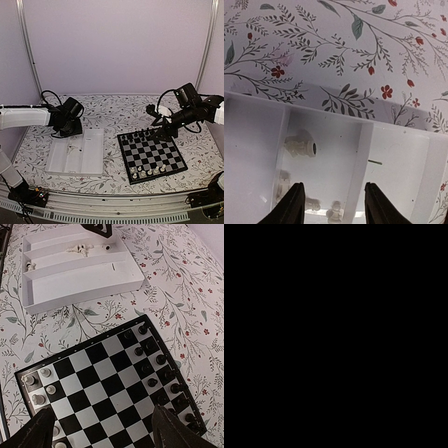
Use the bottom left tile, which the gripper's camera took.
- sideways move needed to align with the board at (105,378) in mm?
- 7 mm right.
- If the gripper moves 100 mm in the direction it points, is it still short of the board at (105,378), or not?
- Yes.
